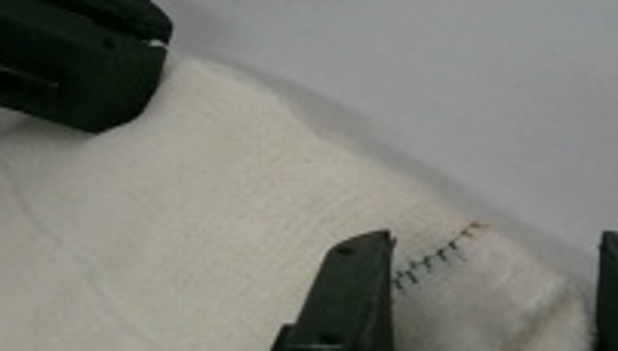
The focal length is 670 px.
Estimate the distance between the camera and pixel (90, 210). Report lengths in centimetres. Leave out the unit.
14.6
Along the viewing direction, how far away is pixel (548, 4)? Report lengths in centimetres. Leave out the unit.
14.9
Distance, pixel (493, 330) to pixel (548, 4)? Report lengths in centimetres. Leave out the unit.
9.4
Which is closer: pixel (155, 349), pixel (47, 32)?
pixel (155, 349)
For this photo, is pixel (142, 164) or pixel (305, 10) closer to the camera?
pixel (142, 164)
Can you estimate how far pixel (90, 210) is from pixel (305, 10)? Report lengths in centimetres. Leave out the unit.
7.3
If you stretched a string from pixel (47, 32) straight to pixel (142, 164), how long would it be? Report lengths in centimetres. Leave out the unit.
3.1
Quick one: depth of pixel (493, 330)? Report lengths in centimetres. Leave out the unit.
8.3
